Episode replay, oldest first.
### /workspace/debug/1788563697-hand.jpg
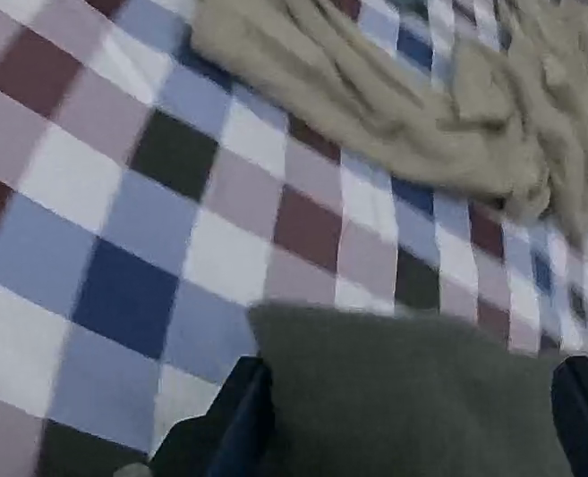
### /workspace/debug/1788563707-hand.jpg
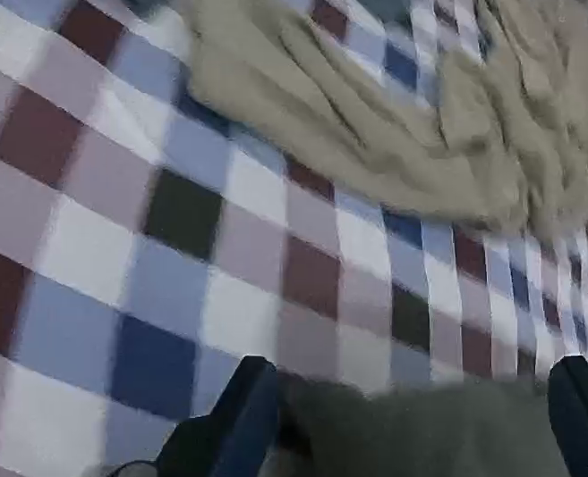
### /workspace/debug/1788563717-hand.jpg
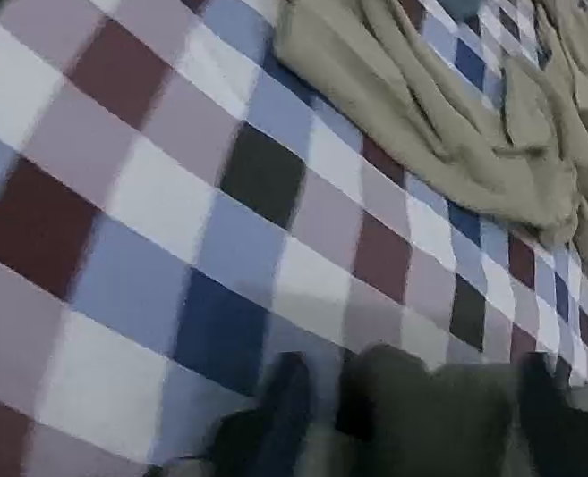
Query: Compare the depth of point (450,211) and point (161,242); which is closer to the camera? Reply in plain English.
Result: I'd say point (161,242).
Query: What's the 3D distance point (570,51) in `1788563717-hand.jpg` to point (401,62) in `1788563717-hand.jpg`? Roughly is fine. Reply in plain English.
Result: My estimate is 11in.
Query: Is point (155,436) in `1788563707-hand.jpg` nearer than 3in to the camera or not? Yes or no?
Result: no
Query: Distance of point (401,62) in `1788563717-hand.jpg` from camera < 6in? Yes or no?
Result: no
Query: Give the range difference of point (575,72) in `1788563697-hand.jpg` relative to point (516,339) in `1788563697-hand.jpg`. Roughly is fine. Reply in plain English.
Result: It's 7in farther away.
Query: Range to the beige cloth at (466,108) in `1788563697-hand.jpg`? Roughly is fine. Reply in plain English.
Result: Depth: 10in.
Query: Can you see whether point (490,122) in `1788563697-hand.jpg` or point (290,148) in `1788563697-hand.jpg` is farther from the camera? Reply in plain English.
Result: Point (490,122) in `1788563697-hand.jpg` is the more distant one.
